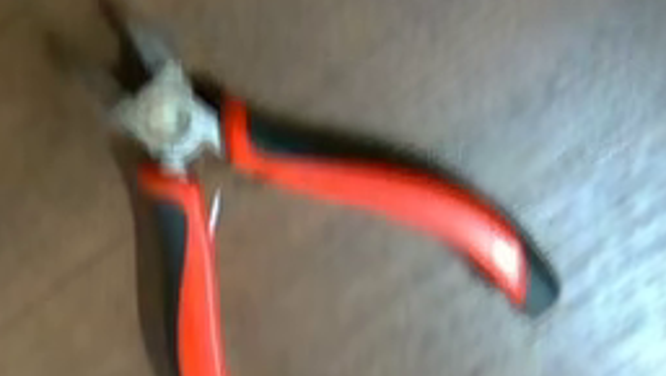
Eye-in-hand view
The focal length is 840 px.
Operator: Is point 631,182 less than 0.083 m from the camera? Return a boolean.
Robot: False
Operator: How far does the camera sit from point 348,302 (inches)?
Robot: 7.4
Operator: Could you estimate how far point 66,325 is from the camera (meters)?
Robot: 0.176
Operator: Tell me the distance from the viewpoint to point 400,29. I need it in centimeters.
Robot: 17.1
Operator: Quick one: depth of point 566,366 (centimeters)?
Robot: 20.2
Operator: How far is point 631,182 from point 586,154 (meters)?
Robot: 0.013
